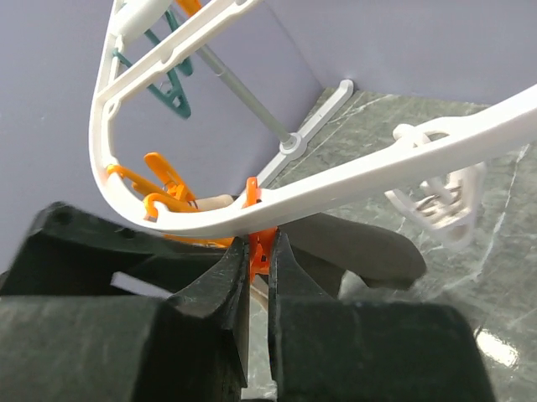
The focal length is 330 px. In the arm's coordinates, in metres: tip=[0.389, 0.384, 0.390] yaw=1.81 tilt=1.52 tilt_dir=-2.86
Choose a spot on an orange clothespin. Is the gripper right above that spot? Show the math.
Orange clothespin: at (262, 240)
Where the gripper would land: (263, 240)
Gap right in the image ≈ 0.006 m
Gap up in the image ≈ -0.006 m
Image right, in the arm's axes = (cos(yaw), sin(yaw)) = (cos(1.81), sin(1.81)) = (-0.237, 0.972)
Image up, in the arm's axes = (-sin(yaw), cos(yaw)) = (-0.972, -0.237)
Move = gap right · image right + gap up · image up = 0.006 · (-0.237, 0.972) + (-0.006) · (-0.972, -0.237) = (0.004, 0.007) m
New position = tip + move = (0.389, 0.384) + (0.004, 0.007) = (0.393, 0.391) m
Length of the move = √(0.004² + 0.007²) = 0.008 m
Lined up (within 0.02 m)? 0.008 < 0.02, so yes
